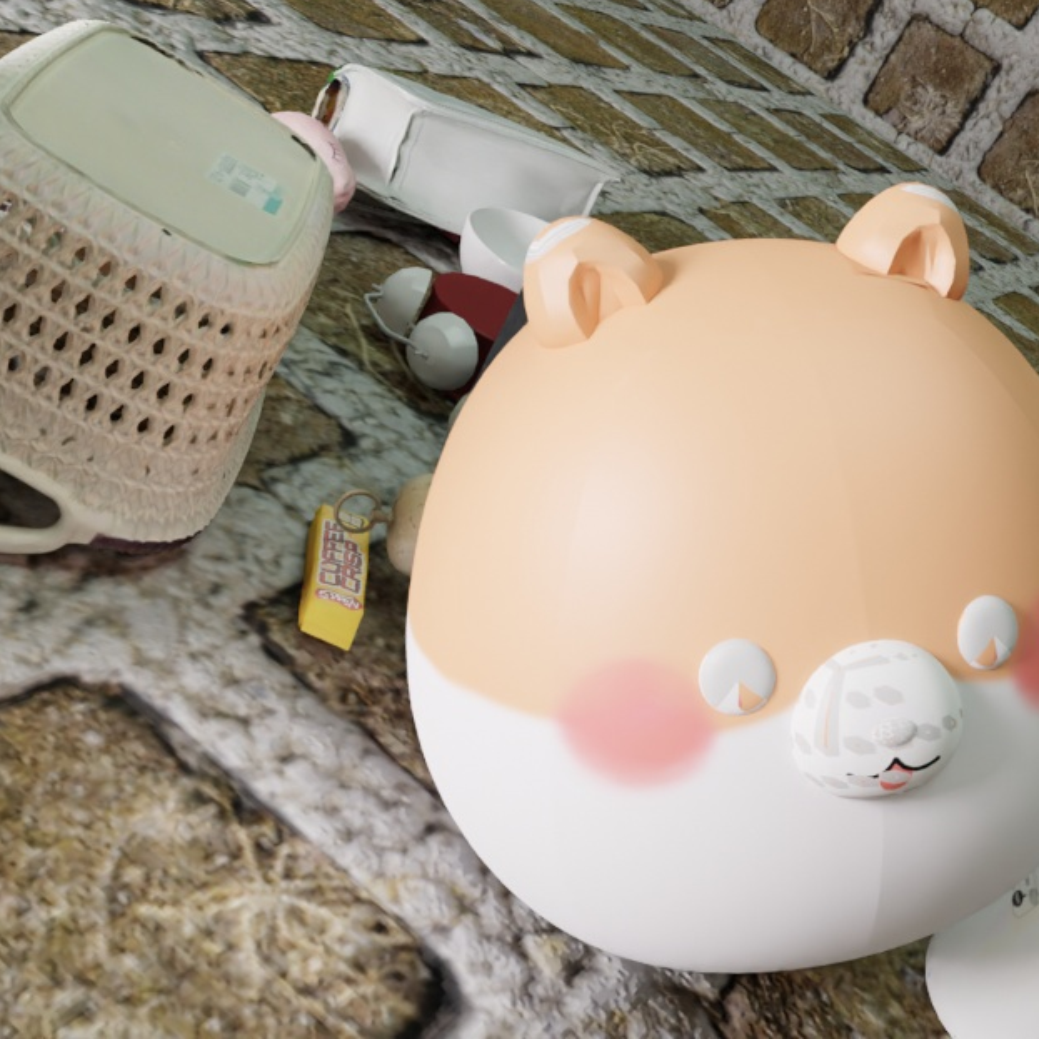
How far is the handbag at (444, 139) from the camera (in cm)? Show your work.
Edge pixels: (315, 97), (593, 210)
Physical span ≈ 22.0 cm
Span in pixels = √((593 − 315)² + (210 − 97)²) = 300 px
Focal length ≈ 1530 px
Depth = focal length × physical span / span in pixels = 1530 × 22.0 / 300 = 112.2 cm
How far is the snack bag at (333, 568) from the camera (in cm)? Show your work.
Edge pixels: (336, 507), (320, 640)
Physical span ≈ 5.8 cm
Span in pixels = √((336 − 320)² + (640 − 507)²) = 134 px
Depth = focal length × physical span / span in pixels = 1530 × 5.8 / 134 = 66.2 cm
